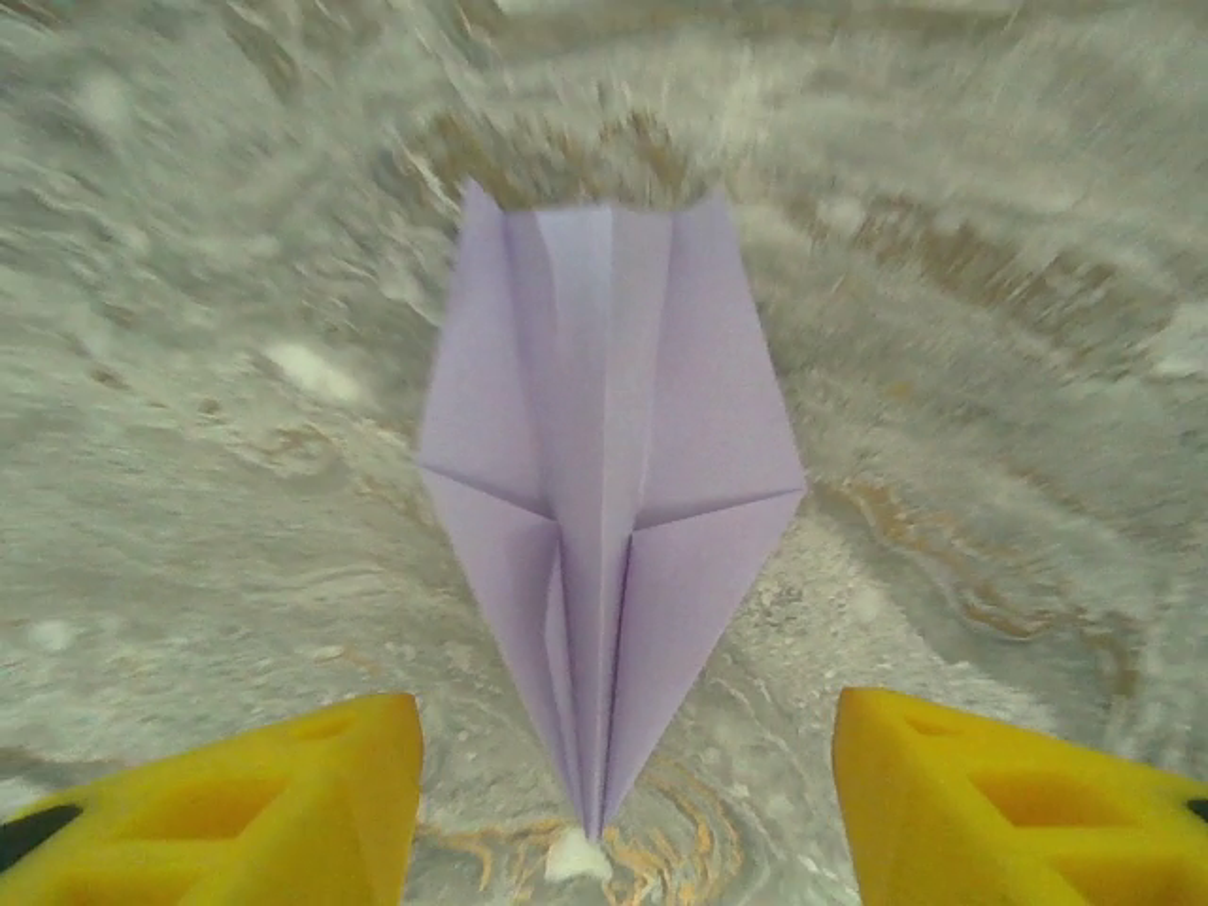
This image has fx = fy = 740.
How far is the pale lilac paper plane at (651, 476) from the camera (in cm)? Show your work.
Actual size ≈ 11.3 cm
Opposite edges: (449, 534), (791, 437)
Size in the image = √((791 - 449)² + (534 - 437)²) = 355 px
Depth = focal length · actual size / size in the image = 740 · 11.3 / 355 = 23.6 cm
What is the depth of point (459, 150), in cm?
24.9
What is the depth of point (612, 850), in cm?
24.0
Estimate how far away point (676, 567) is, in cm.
24.4
